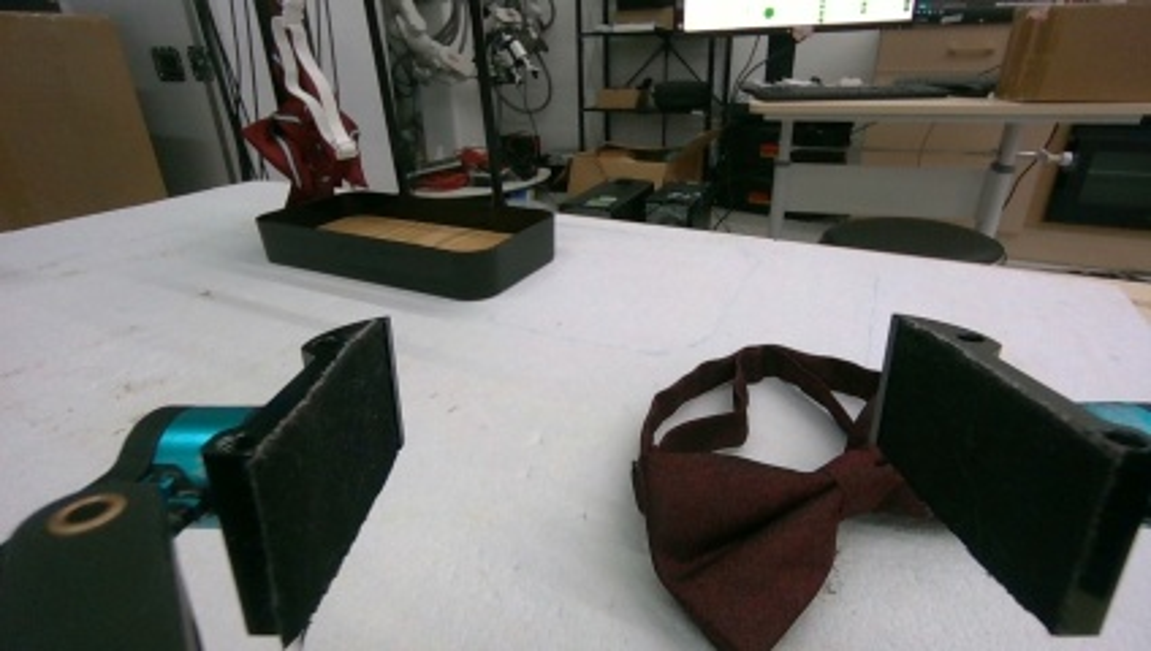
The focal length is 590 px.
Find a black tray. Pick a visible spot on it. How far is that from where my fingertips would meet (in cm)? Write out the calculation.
Where the fingertips would meet: pixel (621, 369), depth ≈ 11.2 cm
Black tray: pixel (457, 275), depth ≈ 33.8 cm
Ahead = object depth − fingertip depth = 33.8 − 11.2 = 22.6 cm
Right of the fingertips ≈ -7.6 cm
Down from the fingertips ≈ -3.8 cm
Distance = √(ahead² + right² + down²) = √(22.6² + (-7.6)² + (-3.8)²) = 24.1 cm
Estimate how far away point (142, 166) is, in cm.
182.0
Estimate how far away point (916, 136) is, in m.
2.07
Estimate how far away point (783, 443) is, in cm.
21.7
